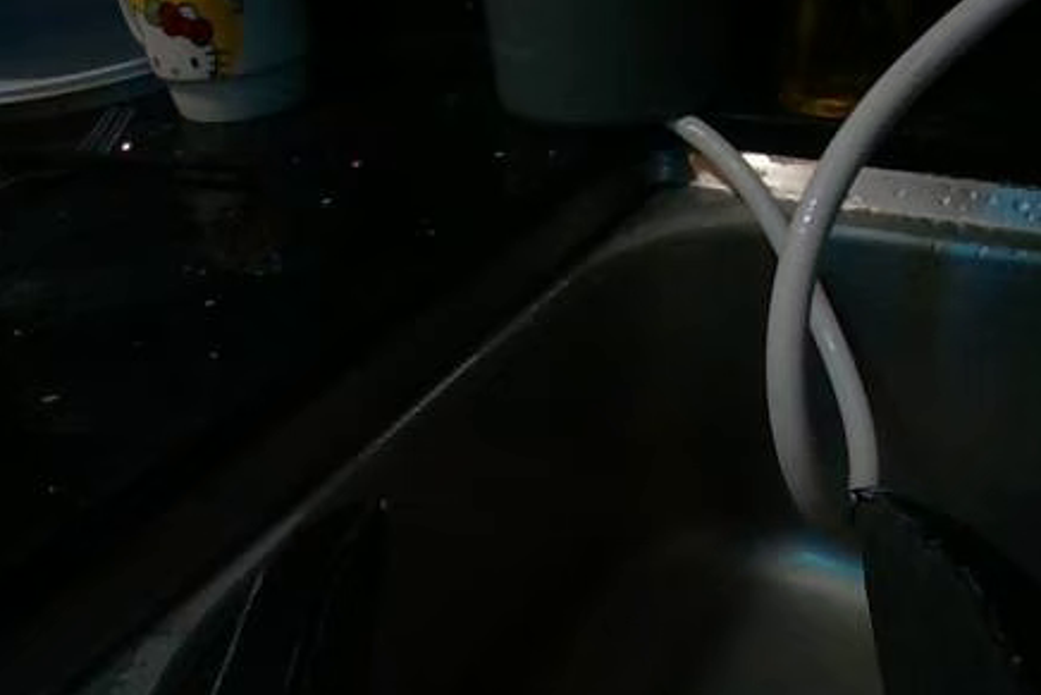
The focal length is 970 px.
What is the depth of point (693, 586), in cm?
47.1
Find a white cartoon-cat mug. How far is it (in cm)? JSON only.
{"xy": [211, 5], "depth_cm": 45.6}
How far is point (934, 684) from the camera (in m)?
0.09
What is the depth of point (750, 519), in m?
0.47
